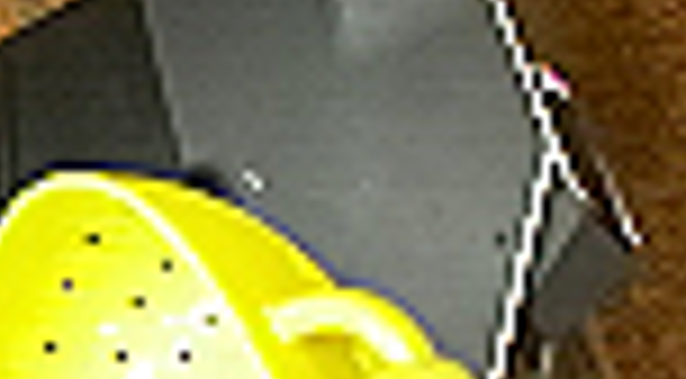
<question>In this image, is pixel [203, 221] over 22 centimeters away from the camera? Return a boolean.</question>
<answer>false</answer>
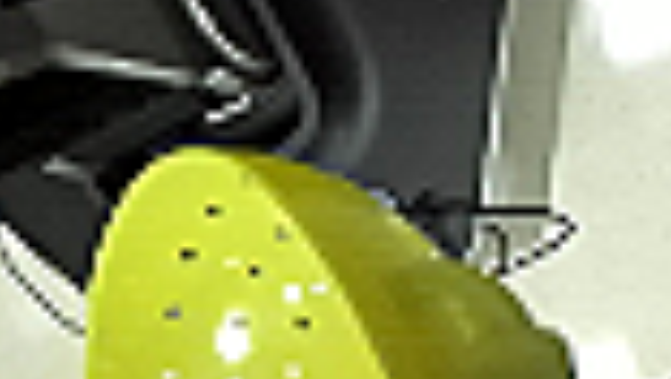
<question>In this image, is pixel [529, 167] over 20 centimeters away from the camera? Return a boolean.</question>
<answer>true</answer>
